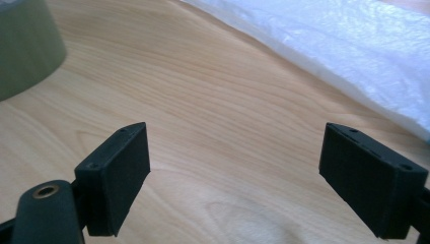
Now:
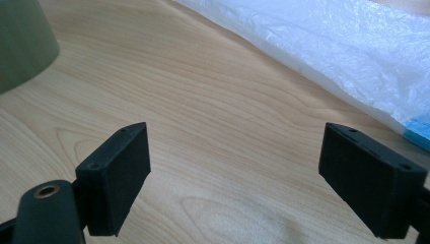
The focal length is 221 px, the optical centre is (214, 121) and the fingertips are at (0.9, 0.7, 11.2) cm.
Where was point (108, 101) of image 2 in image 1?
[126, 104]
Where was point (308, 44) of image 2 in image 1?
[327, 47]
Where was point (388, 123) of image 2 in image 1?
[412, 129]
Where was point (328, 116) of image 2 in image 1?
[348, 121]
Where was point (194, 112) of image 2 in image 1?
[213, 116]
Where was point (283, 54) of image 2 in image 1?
[301, 58]
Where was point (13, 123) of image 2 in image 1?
[35, 125]
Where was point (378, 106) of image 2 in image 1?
[403, 112]
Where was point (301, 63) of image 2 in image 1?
[320, 67]
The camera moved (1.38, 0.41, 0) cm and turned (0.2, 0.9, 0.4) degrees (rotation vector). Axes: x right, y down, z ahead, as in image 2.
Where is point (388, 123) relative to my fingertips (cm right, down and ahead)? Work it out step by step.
Match in image 1: (412, 129)
Lens distortion: small
Without the rotation = (412, 129) rotated by (-0.2, -0.9, -0.4) degrees = (406, 128)
Shift in x = 406 - 388 = 18 px
Pixels from centre = 406 - 214 = 192 px
Depth = (focal length * move right - pixels from centre * move ahead) / shift = (221 * 1.38 - 192 * 0) / 18 = (304.98 - 0) / 18 = 304.98 / 18 = 16.9 cm
Right of the camera ~ 13.5 cm
Down from the camera ~ 0.1 cm
From the fingertips = (right, down, depth) - fingertips = (13.5, 0.1, 16.9) - (0.9, 0.7, 11.2) = (12.6, -0.6, 5.7) cm
If I closed now, would that point be between the fingertips? no
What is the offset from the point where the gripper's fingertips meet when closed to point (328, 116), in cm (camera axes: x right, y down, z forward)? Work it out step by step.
Match in image 1: (348, 121)
Lens distortion: small, but the shift is too small to rely on once the turn is undone
Estimated depth ~ 17.6 cm
Right of the camera = (x - centre x) * depth / focal length = (328 - 214) * 17.6 / 221 = 9.1 cm
Down from the camera = (y - centre y) * depth / focal length = (116 - 121) * 17.6 / 221 = -0.4 cm
From the fingertips = (right, down, depth) - fingertips = (9.1, -0.4, 17.6) - (0.9, 0.7, 11.2) = (8.2, -1.1, 6.4) cm
If I closed now, would that point be between the fingertips? no
